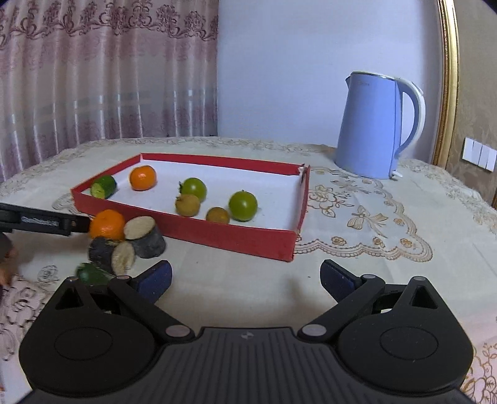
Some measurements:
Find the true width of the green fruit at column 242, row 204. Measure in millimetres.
About 33 millimetres.
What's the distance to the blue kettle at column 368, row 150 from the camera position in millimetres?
About 438 millimetres.
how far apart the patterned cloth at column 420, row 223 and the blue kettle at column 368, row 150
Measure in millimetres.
About 212 millimetres.
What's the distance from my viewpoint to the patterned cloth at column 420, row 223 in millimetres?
About 283 millimetres.
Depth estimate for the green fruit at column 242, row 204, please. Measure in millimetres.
About 266 millimetres.
